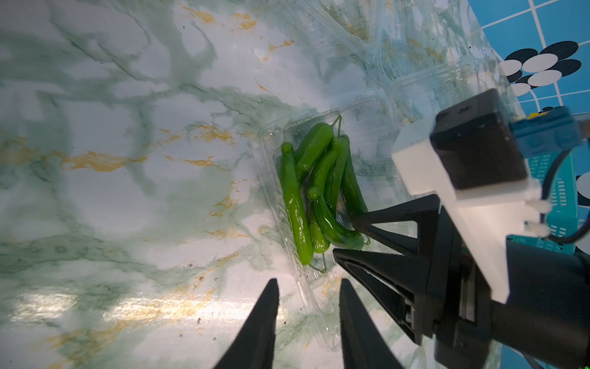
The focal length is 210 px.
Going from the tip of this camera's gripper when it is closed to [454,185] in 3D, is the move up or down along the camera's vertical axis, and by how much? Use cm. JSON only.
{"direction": "up", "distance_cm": 4.5}

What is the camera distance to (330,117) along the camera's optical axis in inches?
8.73

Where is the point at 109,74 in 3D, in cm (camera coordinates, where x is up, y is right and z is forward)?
(5.8, -12.3, 13.0)

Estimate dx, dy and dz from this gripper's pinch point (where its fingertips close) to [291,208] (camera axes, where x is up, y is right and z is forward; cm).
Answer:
(2.2, -1.2, 8.5)

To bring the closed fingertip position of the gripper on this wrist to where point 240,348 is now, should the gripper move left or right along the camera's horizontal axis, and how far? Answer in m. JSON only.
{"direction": "left", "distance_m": 0.019}

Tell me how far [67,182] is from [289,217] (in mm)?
144

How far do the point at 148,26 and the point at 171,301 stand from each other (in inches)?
7.09

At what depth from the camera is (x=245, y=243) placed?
17.6cm

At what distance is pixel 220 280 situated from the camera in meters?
0.166

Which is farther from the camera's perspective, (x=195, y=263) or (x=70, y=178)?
(x=195, y=263)

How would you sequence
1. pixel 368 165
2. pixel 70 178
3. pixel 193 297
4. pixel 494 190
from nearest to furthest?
pixel 494 190 → pixel 70 178 → pixel 193 297 → pixel 368 165

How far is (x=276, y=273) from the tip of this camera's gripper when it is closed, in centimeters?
10.6

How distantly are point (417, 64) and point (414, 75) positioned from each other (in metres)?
0.019

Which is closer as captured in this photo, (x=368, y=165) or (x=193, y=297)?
(x=193, y=297)

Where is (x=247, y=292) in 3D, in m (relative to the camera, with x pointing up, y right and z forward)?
(-0.096, -0.049, 0.178)

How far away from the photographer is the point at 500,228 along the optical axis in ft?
0.329

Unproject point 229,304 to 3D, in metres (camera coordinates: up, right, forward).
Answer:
(-0.101, -0.062, 0.170)

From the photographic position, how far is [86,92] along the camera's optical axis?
0.409 feet

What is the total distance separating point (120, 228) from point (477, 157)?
0.200 metres

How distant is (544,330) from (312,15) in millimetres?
270

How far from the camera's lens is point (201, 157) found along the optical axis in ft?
0.517

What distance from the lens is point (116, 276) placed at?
0.133m

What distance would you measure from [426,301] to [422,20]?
1.185ft

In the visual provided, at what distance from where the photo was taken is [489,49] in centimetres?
45.3

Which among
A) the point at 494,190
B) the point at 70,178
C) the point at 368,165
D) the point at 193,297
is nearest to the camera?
the point at 494,190

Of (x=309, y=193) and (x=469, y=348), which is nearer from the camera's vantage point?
(x=469, y=348)

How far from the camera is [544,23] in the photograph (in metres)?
0.401
